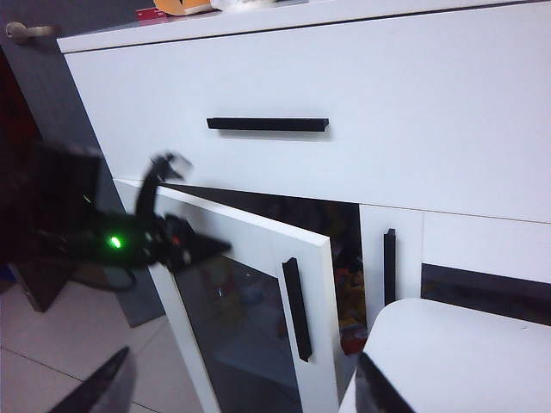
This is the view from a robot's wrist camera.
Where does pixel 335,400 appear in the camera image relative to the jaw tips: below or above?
below
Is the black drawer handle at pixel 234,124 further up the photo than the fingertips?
yes
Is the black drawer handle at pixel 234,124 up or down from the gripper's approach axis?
down
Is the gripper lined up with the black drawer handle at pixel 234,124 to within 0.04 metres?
no
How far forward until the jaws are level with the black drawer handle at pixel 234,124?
approx. 36 centimetres
